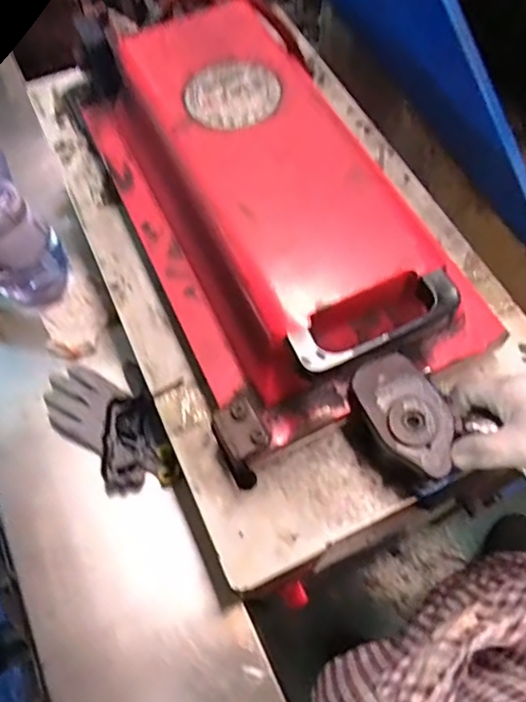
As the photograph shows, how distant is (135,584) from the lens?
61.4cm

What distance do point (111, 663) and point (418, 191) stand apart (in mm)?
654

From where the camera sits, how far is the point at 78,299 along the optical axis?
30.67 inches

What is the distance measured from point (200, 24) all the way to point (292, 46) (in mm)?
145

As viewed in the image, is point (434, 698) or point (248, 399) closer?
point (434, 698)

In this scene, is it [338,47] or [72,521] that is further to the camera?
[338,47]

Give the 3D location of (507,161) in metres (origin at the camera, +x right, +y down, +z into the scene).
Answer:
(0.272, -0.210, 0.591)

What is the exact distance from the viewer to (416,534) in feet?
4.230

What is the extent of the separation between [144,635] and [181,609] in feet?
0.156

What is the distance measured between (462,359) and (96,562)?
0.474 meters

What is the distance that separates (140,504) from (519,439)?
1.450 ft

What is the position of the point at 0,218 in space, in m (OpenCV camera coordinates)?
(-0.321, -0.161, 0.665)

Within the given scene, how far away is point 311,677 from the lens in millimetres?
1245

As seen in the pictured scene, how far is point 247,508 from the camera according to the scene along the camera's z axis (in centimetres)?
49.7

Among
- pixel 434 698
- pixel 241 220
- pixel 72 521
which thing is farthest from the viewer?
pixel 72 521

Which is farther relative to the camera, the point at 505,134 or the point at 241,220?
the point at 505,134

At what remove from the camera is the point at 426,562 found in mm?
1275

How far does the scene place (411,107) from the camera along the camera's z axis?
73.7cm

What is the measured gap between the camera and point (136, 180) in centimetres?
63.3

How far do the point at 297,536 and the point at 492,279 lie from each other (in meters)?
0.356

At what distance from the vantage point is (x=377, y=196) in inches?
18.84

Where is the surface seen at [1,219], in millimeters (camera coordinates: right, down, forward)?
(-321, -161, 666)

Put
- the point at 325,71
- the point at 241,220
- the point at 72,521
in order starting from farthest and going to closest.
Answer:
the point at 325,71, the point at 72,521, the point at 241,220
